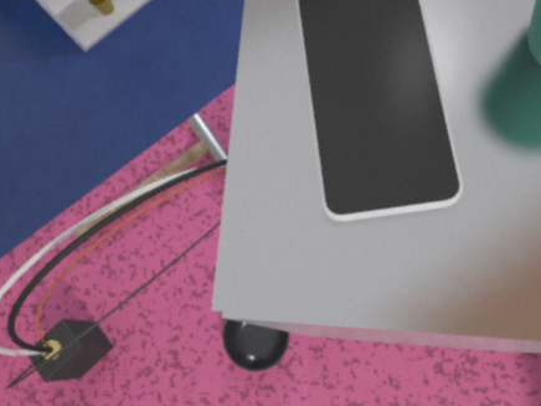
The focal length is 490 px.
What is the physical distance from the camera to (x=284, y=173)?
294 millimetres

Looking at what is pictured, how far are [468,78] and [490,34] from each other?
0.032 m

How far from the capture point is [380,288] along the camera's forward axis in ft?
0.870

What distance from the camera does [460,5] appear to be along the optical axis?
0.304m

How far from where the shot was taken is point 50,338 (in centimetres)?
70.5

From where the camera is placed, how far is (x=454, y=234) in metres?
0.266

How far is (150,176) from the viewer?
2.729ft

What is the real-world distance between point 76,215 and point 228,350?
0.372 m

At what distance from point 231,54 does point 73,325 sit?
1.407m

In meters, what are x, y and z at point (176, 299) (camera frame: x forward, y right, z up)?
(0.787, -0.151, -0.156)

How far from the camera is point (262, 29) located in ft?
1.069

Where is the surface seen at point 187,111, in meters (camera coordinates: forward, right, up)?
(1.865, -0.314, 0.349)

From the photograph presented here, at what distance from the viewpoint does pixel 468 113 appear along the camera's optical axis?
0.930 ft

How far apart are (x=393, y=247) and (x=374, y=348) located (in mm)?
486

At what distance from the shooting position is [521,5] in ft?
0.972

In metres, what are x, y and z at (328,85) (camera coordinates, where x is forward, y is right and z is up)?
(0.296, 0.035, 0.071)

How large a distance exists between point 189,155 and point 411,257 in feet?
2.001
